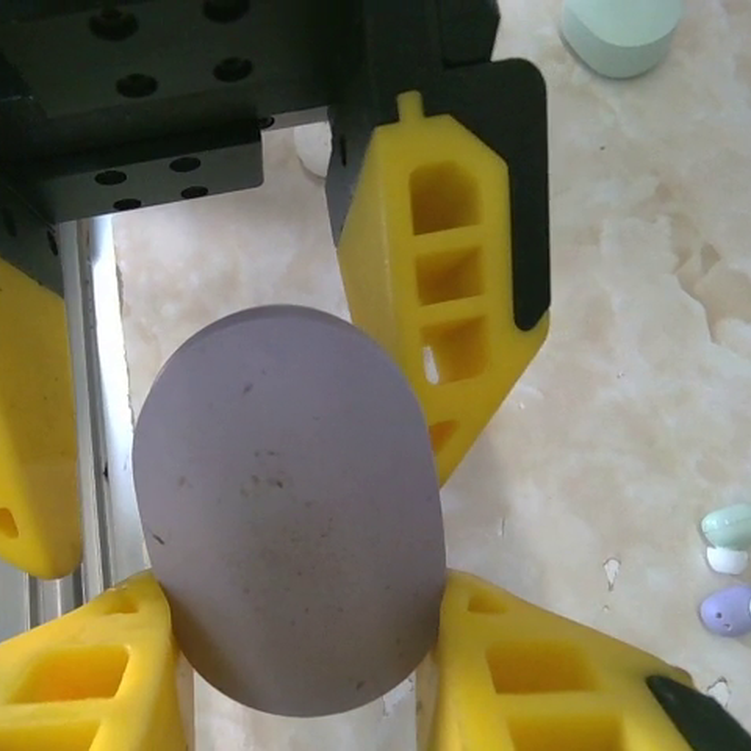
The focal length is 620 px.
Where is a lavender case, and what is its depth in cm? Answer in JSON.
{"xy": [287, 501], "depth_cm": 7.9}
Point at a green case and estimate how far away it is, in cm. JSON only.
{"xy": [618, 32], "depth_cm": 28.5}
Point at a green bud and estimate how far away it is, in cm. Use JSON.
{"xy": [736, 524], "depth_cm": 22.0}
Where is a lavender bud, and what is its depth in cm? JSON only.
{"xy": [725, 610], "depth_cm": 21.4}
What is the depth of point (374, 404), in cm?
7.8
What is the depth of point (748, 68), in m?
0.289
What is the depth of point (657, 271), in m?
0.270
